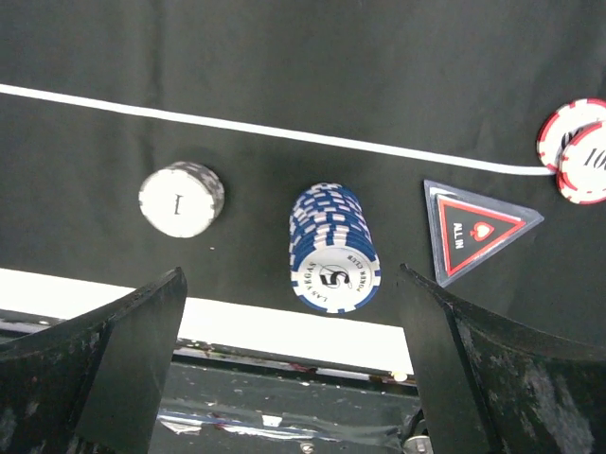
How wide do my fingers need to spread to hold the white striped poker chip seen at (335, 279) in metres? roughly 0.039 meters
